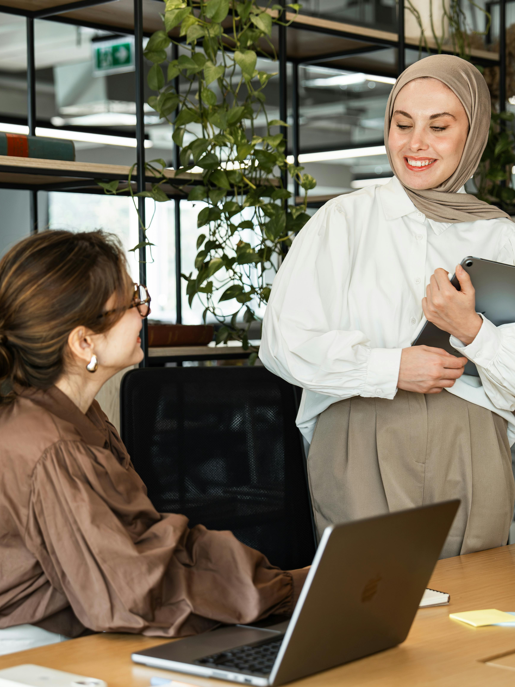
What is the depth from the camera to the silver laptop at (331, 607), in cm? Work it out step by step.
Edge pixels: (131, 657), (441, 550)
Real size across the view ≈ 33.3 cm
Size in pixels = √((441 - 131)² + (657 - 550)²) = 328 px
Focal length ≈ 1070 px
Depth = focal length × real size / size in pixels = 1070 × 33.3 / 328 = 108.6 cm
